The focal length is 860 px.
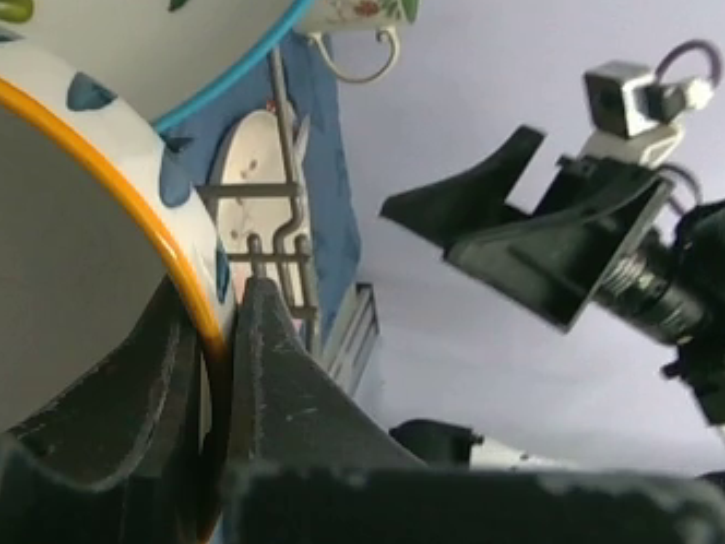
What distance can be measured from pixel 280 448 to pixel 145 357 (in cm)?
3.1

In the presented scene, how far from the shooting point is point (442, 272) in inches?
41.00

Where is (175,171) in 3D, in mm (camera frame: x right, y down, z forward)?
(-29, -16, 130)

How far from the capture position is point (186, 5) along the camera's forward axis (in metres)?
0.182

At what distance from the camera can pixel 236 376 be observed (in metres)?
0.098

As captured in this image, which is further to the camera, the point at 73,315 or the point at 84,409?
the point at 73,315

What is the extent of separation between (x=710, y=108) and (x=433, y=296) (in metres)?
0.371

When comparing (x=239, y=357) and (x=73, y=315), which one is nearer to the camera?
(x=239, y=357)

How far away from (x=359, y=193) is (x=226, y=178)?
40.3 cm

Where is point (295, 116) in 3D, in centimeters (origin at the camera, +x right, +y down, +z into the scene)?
(-6.2, -14.5, 78.8)

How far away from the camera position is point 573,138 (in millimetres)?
927

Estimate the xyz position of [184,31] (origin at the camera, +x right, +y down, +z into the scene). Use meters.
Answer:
(-0.040, -0.054, 0.184)

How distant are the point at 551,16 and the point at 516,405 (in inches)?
19.06

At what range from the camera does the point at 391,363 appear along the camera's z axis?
112.2 centimetres

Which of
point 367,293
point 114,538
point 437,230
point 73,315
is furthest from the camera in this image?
point 367,293

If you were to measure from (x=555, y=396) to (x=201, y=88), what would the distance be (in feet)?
3.156

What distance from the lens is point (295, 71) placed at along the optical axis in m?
0.787

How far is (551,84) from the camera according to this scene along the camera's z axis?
0.905 metres

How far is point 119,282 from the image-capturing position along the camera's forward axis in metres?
0.151

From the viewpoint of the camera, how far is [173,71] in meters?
0.187

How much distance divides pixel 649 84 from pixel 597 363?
0.586 metres

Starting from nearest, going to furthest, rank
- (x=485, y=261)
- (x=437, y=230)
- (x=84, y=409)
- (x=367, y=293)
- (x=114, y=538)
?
(x=114, y=538), (x=84, y=409), (x=485, y=261), (x=437, y=230), (x=367, y=293)

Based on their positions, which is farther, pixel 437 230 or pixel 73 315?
pixel 437 230
